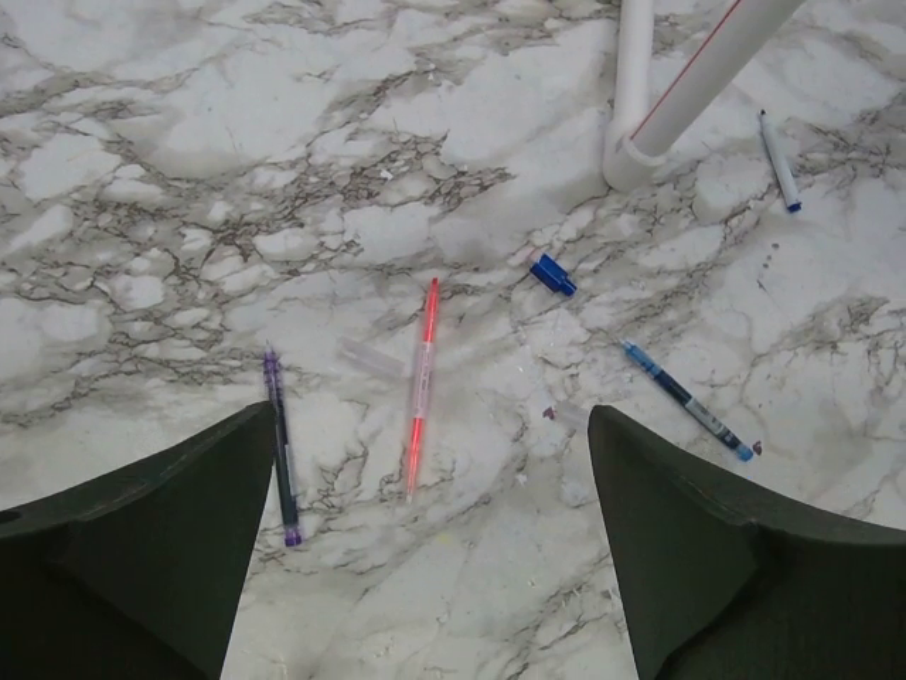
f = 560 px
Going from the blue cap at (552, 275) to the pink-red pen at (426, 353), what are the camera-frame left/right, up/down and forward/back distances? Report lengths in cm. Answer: left: 8.4 cm; down: 5.2 cm; back: 1.9 cm
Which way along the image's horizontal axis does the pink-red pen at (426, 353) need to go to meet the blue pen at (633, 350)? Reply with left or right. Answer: right
